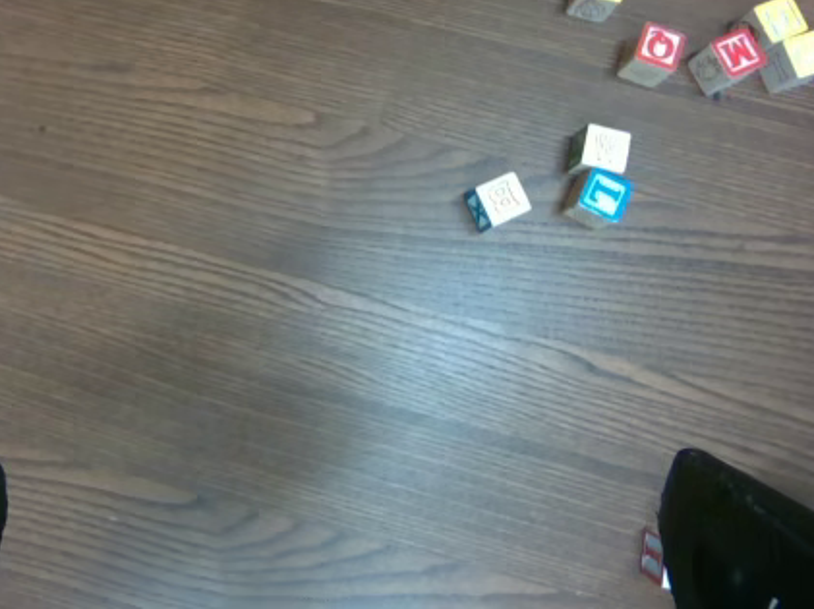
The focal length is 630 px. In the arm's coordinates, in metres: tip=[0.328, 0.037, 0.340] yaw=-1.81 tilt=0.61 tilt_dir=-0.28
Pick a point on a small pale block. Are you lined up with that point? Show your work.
Small pale block: at (499, 202)
Where the gripper would land if lowered straight down: (309, 386)
Error right in the picture ≈ 0.128 m
Error up in the picture ≈ 0.125 m
Picture right, in the arm's axes = (cos(yaw), sin(yaw)) = (cos(-1.81), sin(-1.81)) = (-0.237, -0.972)
Picture up, in the arm's axes = (-sin(yaw), cos(yaw)) = (0.972, -0.237)
Move = error right · picture right + error up · picture up = 0.128 · (-0.237, -0.972) + 0.125 · (0.972, -0.237) = (0.091, -0.154) m
Goal = tip + move = (0.328, 0.037) + (0.091, -0.154) = (0.419, -0.117) m
Distance to move = √(0.091² + (-0.154)²) = 0.179 m
Lined up (within 0.02 m)? 0.179 ≥ 0.02, so no
